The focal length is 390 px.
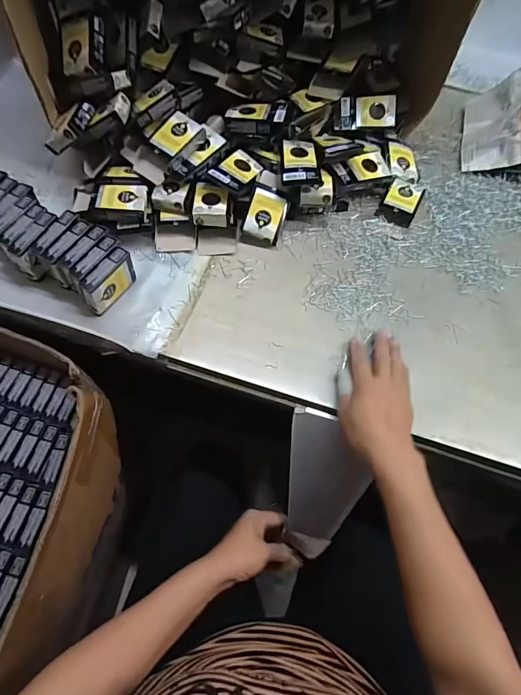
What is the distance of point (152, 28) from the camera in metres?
0.558

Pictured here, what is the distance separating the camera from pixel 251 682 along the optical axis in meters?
0.283

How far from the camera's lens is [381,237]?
588 mm

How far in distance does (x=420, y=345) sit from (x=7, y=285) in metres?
0.544

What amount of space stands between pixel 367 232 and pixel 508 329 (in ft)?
0.770

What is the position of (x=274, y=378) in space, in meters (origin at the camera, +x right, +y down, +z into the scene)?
(0.018, 0.039, 0.481)

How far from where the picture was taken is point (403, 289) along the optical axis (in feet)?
1.787

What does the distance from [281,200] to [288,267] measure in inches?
3.72

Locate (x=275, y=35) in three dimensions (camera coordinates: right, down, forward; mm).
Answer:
(22, -465, 601)

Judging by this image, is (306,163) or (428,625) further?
(306,163)

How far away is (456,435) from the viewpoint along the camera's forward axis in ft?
1.479

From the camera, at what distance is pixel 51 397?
53.8cm

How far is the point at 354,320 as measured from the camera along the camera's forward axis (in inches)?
20.43

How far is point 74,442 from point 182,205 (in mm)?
338

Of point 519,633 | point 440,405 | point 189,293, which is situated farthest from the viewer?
point 519,633

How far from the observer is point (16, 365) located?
55.1 centimetres

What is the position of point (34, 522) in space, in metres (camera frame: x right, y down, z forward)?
(-0.269, 0.208, 0.464)

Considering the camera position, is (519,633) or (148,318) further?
(519,633)

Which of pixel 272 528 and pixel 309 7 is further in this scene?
pixel 309 7

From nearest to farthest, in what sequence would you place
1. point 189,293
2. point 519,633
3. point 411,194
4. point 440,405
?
point 440,405
point 189,293
point 411,194
point 519,633

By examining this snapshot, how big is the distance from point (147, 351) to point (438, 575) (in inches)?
15.25

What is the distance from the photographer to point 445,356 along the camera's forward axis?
495mm

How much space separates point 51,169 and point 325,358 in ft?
1.715
